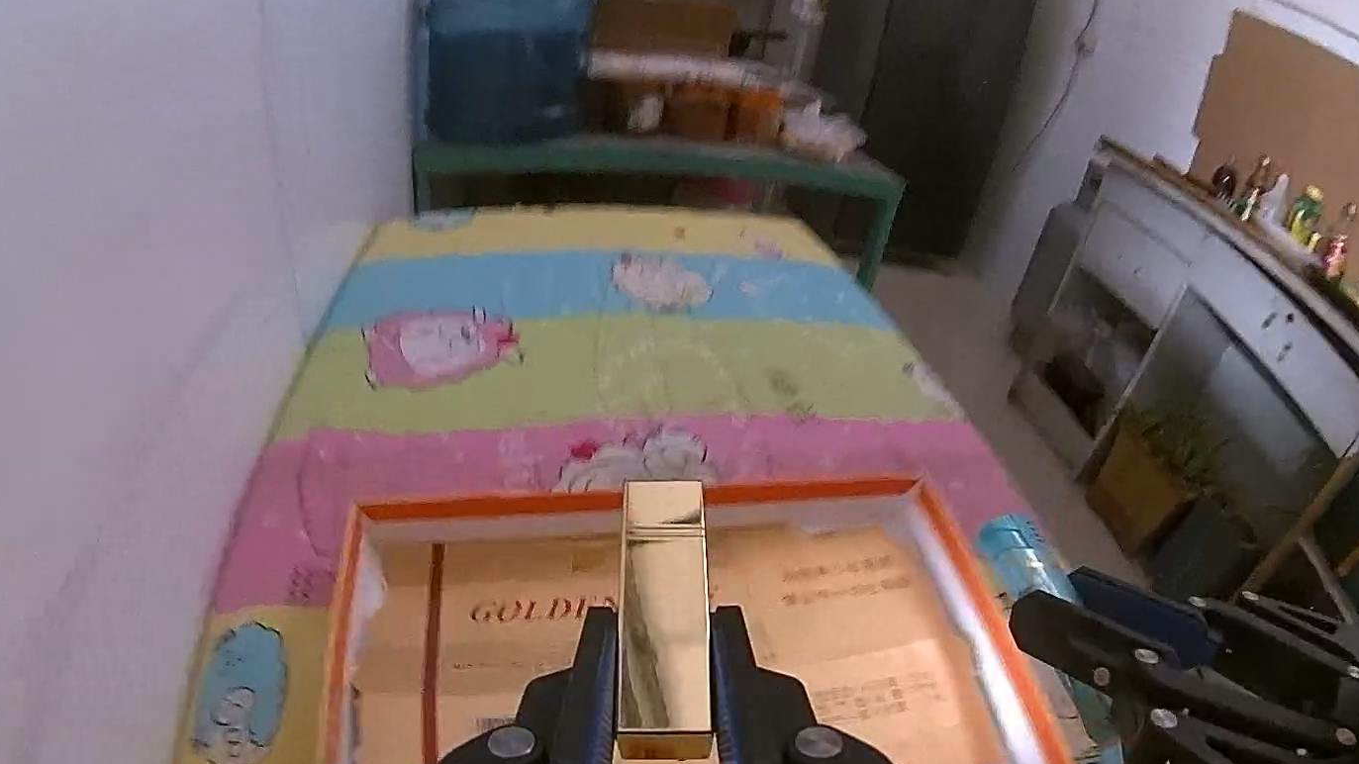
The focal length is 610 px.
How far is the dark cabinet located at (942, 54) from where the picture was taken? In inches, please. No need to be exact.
about 59 inches
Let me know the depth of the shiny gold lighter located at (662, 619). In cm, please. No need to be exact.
about 12 centimetres
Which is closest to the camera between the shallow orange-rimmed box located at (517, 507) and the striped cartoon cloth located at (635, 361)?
the shallow orange-rimmed box
